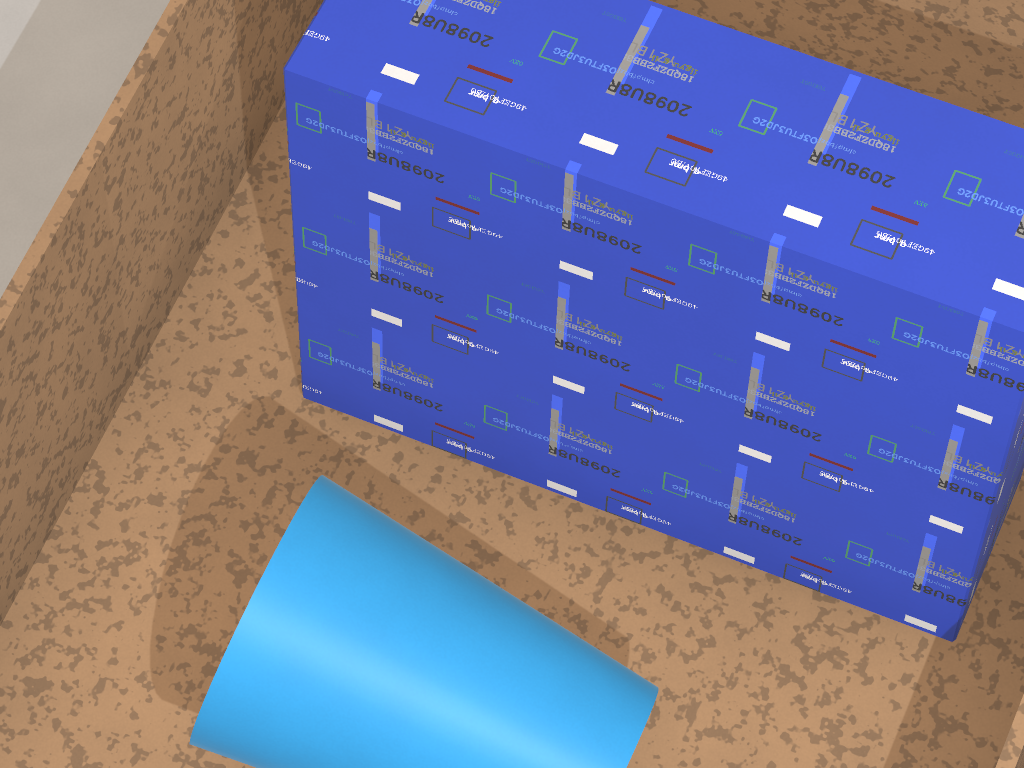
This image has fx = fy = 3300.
Need depth of pixel (x=79, y=229) from the camera. Measure in inches.
36.6
Need depth of the cup at (x=406, y=662) from the camera. Measure in inches.
34.5
Need depth of pixel (x=912, y=662) from the camera. Measure in inches.
38.4
Need depth of pixel (x=12, y=319) from the camera. Measure in inches.
35.6
Need depth of pixel (x=174, y=229) from the camera. Measure in inches.
39.7
